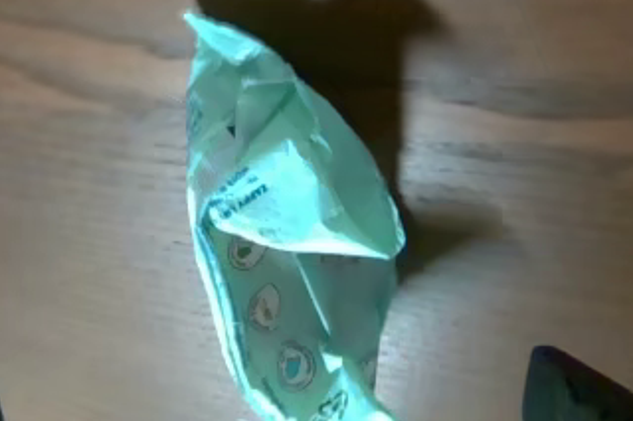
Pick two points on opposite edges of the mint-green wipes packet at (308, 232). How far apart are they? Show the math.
Real span ≈ 4.7 cm
Opposite edges: (193, 248), (397, 221)
Apparent span = √((397 - 193)² + (248 - 221)²) = 206 px
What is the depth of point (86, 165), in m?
0.211
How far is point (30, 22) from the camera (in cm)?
19.0
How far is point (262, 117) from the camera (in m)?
0.134
